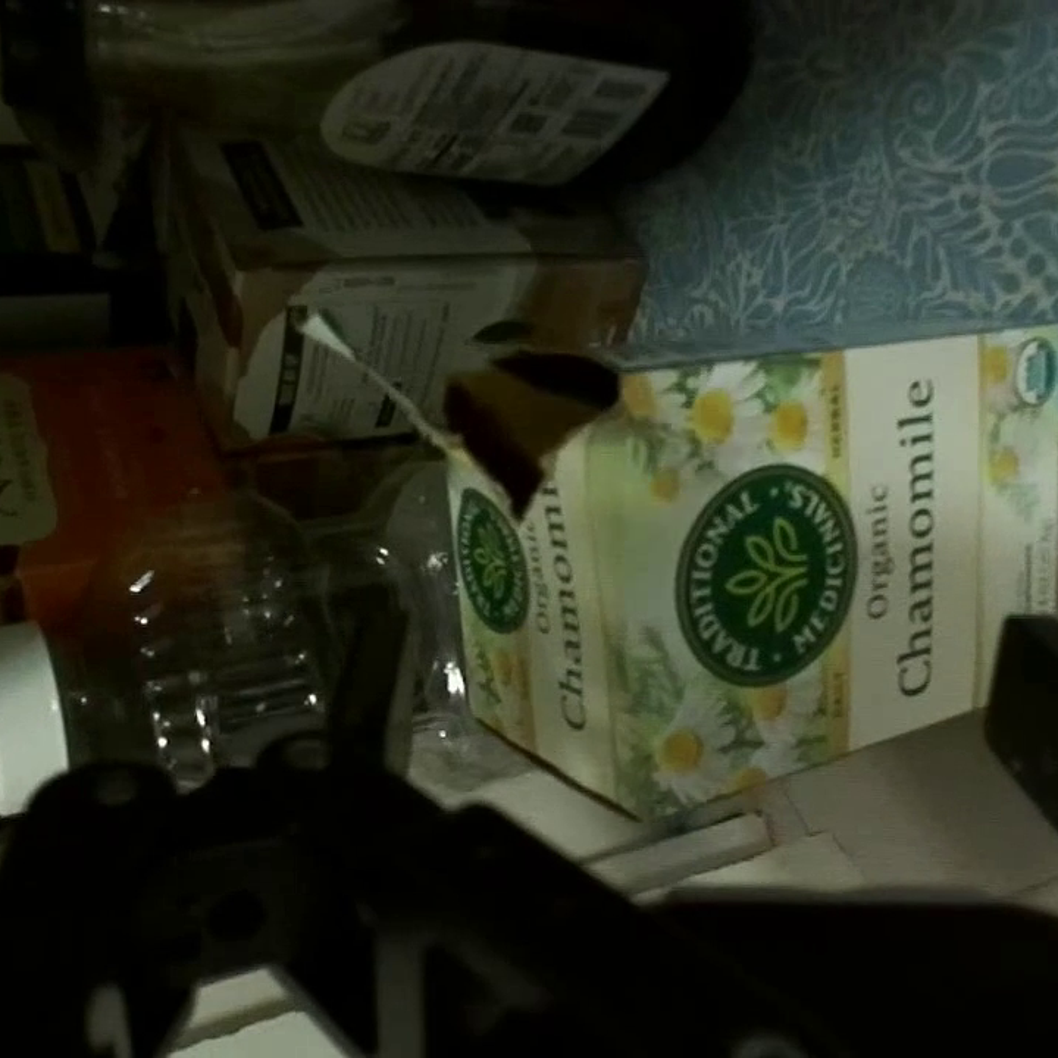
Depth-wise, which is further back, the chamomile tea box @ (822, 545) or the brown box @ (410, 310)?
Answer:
the brown box
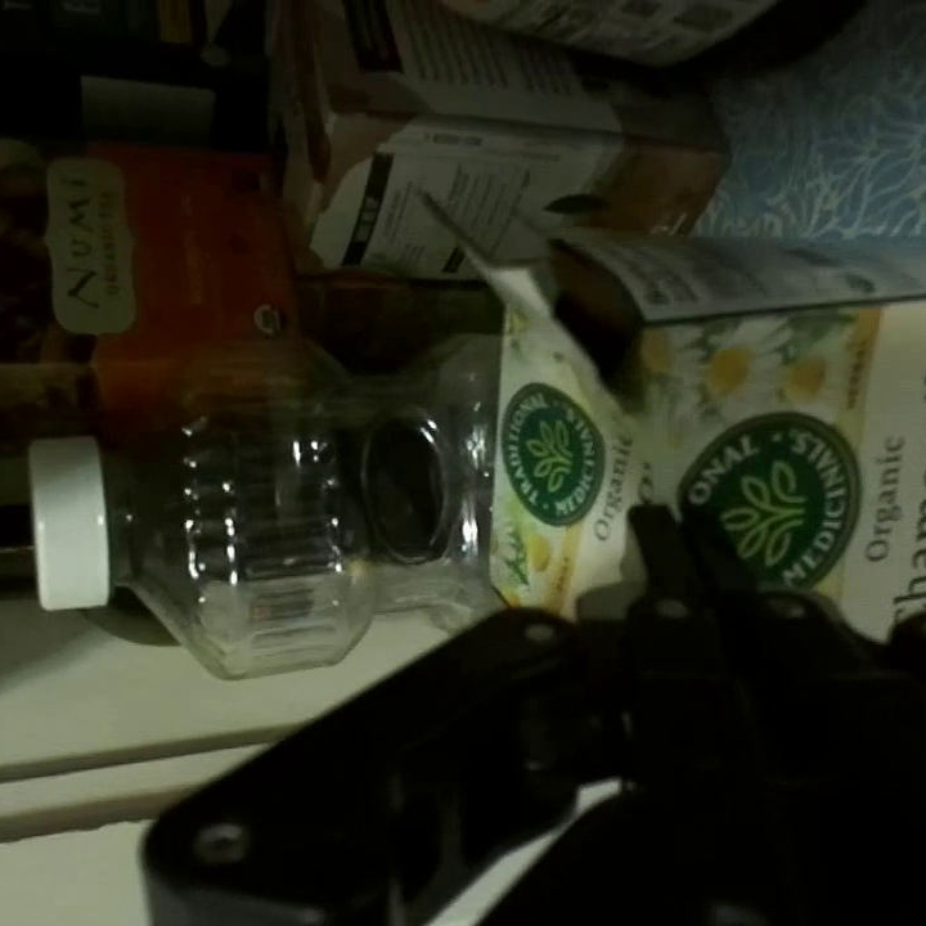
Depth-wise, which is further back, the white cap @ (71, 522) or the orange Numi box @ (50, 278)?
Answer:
the orange Numi box
